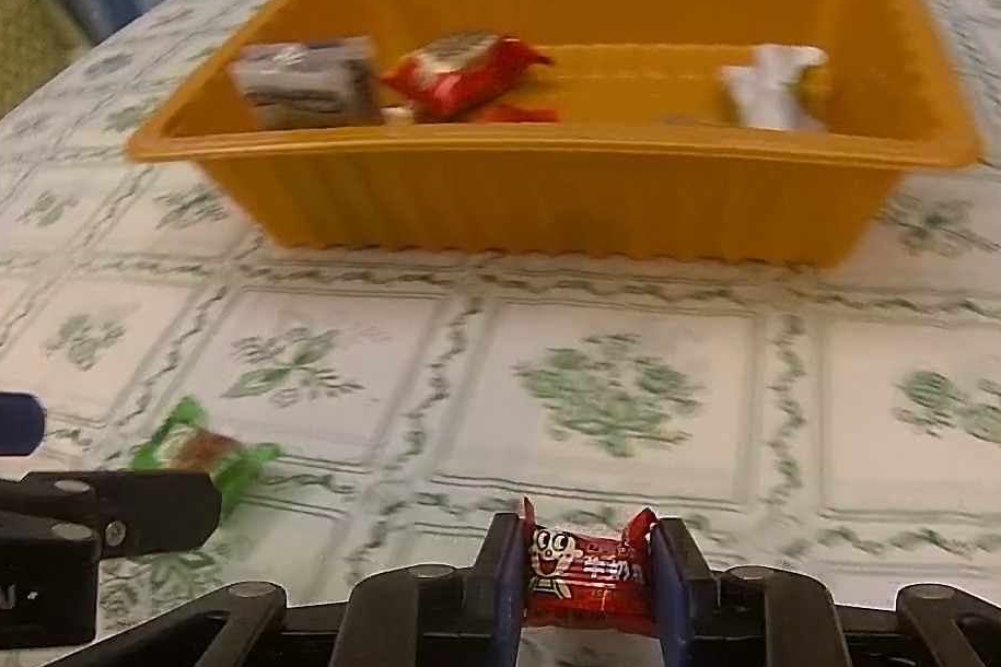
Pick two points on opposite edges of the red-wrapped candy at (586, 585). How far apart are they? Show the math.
Actual size ≈ 1.7 cm
Endpoints: (583, 628), (591, 526)
Size in pixels = √((591 − 583)² + (628 − 526)²) = 102 px
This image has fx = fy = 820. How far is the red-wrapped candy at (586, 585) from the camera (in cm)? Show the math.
Distance = focal length × actual size / size in pixels = 820 × 1.7 / 102 = 13.7 cm
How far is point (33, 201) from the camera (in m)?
0.358
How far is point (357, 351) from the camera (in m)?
0.253
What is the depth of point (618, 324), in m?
0.250
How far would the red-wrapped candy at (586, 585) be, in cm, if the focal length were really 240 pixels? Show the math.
Distance = focal length × actual size / size in pixels = 240 × 1.7 / 102 = 4.0 cm
